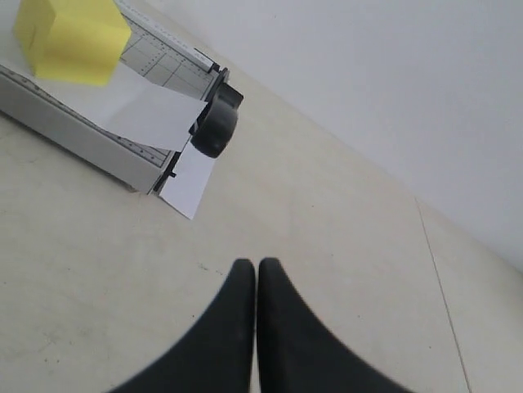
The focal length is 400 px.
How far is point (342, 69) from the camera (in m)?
0.62
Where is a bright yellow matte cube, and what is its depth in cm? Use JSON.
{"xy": [73, 40], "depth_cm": 31.1}
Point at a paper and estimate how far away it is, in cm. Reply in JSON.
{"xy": [182, 191], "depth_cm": 38.6}
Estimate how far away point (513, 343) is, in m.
0.56
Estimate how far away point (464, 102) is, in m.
0.61
